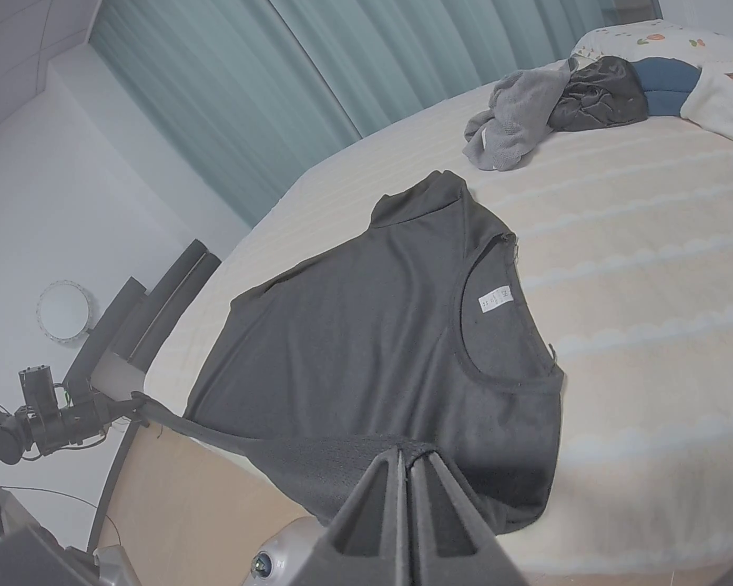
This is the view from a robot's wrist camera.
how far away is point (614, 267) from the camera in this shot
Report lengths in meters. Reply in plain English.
Looks like 0.182 metres.

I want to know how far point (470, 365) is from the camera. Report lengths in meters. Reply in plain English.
Roughly 0.211 metres.

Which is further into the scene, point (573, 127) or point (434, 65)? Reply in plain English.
Point (434, 65), I'd say.

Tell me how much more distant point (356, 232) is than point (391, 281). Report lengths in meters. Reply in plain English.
That's about 0.183 metres.

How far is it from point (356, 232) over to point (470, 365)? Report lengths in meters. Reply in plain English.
The distance is about 0.382 metres.

